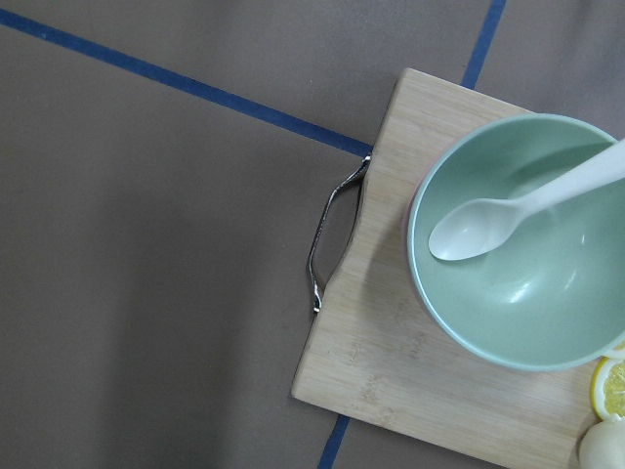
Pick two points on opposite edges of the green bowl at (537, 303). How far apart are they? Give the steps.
Physical size ≈ 13.3 cm
Opposite edges: (515, 116), (515, 367)
Size in the image = 367 − 116 = 251 px
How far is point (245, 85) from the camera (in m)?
0.312
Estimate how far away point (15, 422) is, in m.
0.316
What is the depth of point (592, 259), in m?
0.271
